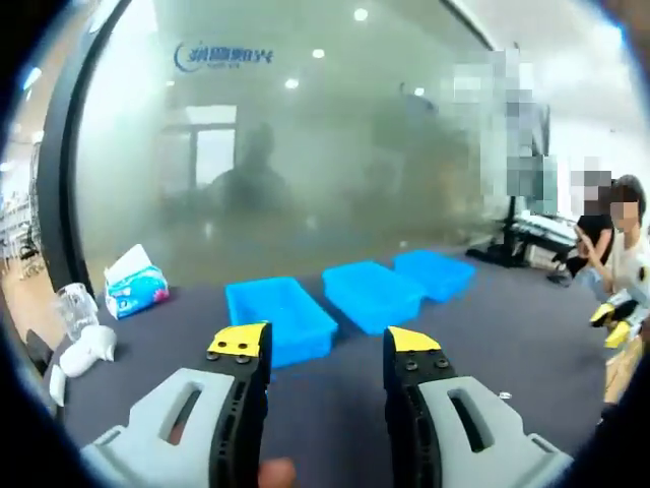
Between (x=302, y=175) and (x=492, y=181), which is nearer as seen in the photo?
(x=302, y=175)

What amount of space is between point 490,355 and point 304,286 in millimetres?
382

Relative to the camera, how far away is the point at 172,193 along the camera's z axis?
349 millimetres

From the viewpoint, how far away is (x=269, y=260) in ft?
1.602

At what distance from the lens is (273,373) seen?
0.702 ft

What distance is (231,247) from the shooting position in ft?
1.437

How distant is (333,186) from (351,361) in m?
0.396

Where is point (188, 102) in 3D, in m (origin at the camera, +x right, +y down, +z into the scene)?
(-0.300, -0.278, 0.312)

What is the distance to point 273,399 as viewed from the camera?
17.7 cm

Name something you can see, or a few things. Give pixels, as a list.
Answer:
- dark desk [528,325]

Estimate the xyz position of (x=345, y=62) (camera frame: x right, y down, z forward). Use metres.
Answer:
(0.038, -0.467, 0.445)

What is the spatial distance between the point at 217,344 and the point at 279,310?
0.277 meters

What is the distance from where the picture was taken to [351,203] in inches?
21.92

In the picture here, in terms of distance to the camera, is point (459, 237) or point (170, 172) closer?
point (170, 172)

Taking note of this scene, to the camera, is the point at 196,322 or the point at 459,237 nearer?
the point at 196,322

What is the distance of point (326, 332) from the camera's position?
23.9cm

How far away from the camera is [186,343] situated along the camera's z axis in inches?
9.20

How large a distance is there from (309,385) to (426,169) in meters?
0.697
